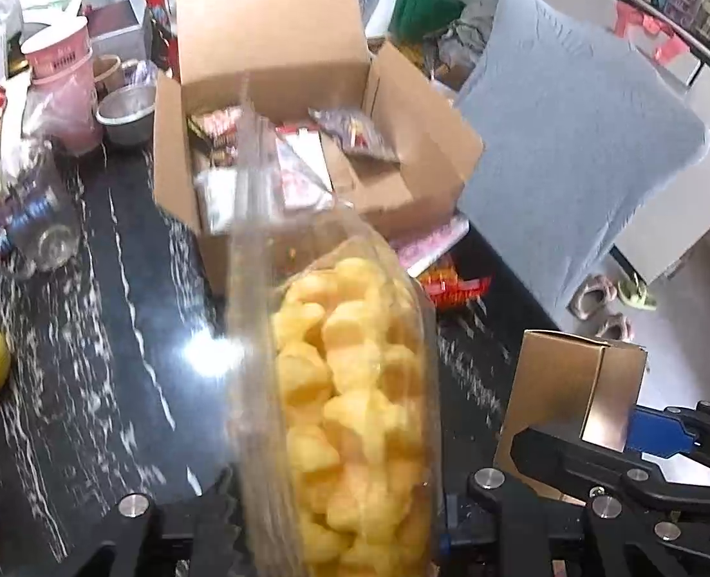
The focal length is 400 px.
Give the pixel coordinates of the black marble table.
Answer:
[124, 354]

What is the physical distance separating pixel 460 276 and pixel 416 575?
0.336 m

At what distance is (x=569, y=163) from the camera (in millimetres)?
569

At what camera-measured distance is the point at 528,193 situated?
2.058 ft

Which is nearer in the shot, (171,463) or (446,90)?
(171,463)

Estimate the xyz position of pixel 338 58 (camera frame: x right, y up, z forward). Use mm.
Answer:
(-22, 276, 417)

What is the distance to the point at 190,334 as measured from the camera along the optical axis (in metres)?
0.313

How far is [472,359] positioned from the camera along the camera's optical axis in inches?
13.28

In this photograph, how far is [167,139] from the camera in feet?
0.937

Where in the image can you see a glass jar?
[34,225]

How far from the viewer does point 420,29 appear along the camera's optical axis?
5.921ft

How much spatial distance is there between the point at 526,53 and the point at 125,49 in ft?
2.153

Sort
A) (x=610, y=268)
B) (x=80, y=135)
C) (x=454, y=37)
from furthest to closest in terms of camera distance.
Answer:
(x=454, y=37), (x=610, y=268), (x=80, y=135)

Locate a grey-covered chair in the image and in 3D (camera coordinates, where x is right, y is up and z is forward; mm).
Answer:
(575, 154), at (365, 226, 559)

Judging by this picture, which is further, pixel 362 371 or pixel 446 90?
pixel 446 90

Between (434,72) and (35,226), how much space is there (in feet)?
6.110

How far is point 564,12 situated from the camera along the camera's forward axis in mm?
1116

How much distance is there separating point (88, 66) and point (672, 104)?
0.825 meters

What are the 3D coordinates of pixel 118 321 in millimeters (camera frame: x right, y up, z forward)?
(-211, -28, 307)

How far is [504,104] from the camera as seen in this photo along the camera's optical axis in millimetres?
616
